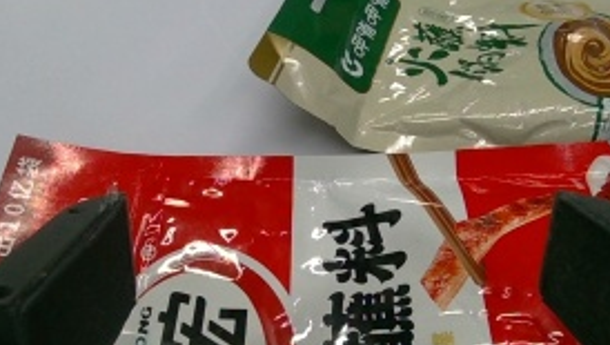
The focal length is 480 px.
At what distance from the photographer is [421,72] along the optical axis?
20.9 cm

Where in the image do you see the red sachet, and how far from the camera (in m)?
[315,308], 0.151 m

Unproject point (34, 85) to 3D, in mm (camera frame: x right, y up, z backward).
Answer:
(-133, 43, -232)

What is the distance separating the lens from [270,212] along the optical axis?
170 mm

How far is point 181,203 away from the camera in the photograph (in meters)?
0.172

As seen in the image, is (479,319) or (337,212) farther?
(337,212)

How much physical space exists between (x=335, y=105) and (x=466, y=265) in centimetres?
7.9

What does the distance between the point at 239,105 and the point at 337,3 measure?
0.063 metres

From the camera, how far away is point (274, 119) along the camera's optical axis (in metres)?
0.209

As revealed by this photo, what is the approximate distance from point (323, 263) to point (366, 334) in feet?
0.088

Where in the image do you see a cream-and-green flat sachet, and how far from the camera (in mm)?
[504, 76], 195 mm

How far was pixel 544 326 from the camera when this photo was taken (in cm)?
13.0

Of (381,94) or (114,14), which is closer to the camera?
(381,94)

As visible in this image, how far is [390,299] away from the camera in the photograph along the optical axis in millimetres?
148

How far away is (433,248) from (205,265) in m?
0.073

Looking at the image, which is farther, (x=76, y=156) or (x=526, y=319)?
(x=76, y=156)

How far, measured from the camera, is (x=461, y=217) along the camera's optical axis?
154mm

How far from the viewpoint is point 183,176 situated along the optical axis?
178mm

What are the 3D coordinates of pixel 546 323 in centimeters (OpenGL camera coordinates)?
(6.5, -4.1, -13.0)
